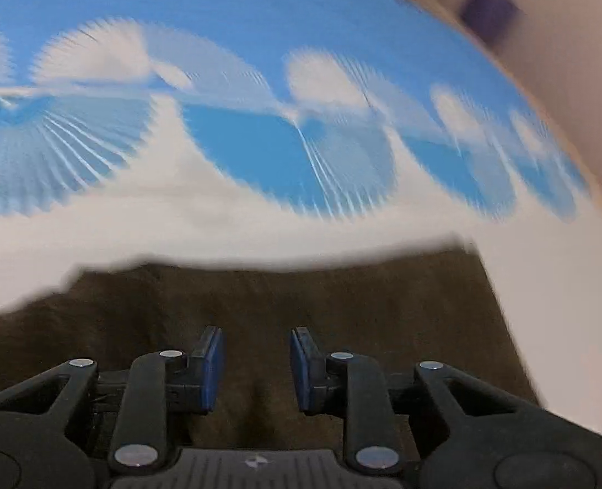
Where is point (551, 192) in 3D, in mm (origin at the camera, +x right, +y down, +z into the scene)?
(509, -101, 712)

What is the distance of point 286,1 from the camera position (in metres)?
0.669

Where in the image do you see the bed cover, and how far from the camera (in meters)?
(215, 6), 0.546 meters

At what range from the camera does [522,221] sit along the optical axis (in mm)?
574

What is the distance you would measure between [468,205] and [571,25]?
3.937 ft

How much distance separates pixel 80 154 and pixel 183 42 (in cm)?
24.1

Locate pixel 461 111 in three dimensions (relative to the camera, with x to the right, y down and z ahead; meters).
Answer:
(0.311, -0.249, 0.711)

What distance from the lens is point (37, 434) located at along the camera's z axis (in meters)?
0.056

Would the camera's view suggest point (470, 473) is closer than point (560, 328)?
Yes

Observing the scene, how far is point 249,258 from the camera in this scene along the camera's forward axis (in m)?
0.313

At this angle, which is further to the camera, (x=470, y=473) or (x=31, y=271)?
(x=31, y=271)

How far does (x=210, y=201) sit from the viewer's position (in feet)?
1.073

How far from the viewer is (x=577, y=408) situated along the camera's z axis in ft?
1.308

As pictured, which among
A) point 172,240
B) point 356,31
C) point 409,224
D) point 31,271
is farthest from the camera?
point 356,31

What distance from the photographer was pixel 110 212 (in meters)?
0.278

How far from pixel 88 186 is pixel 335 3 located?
0.735 metres

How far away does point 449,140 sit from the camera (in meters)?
0.603

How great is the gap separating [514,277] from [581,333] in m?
0.170
